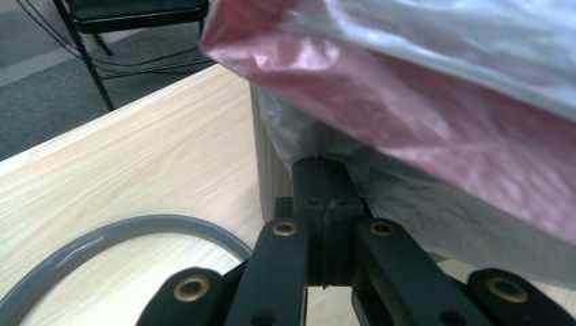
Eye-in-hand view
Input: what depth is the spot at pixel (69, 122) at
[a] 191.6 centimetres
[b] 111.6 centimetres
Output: b
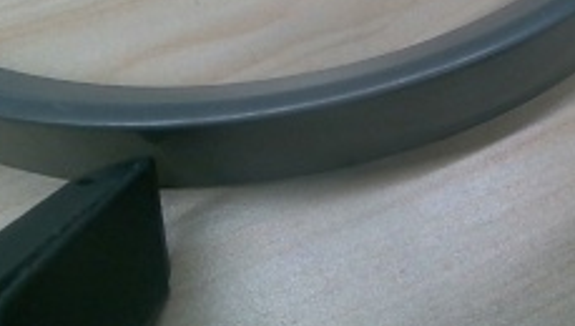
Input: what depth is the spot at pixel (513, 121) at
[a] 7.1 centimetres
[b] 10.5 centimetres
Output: b
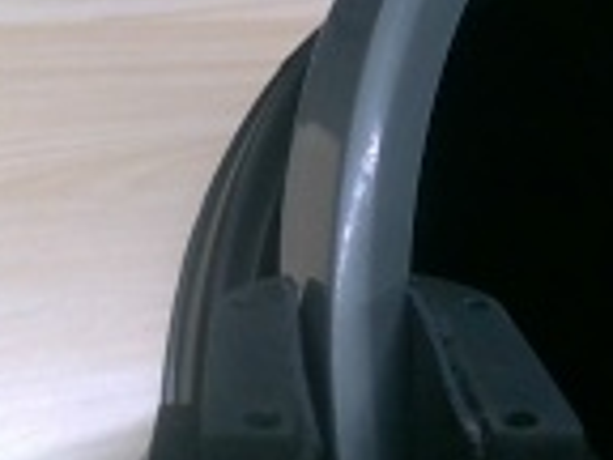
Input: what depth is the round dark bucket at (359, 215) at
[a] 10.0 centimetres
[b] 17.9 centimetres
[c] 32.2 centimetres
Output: a
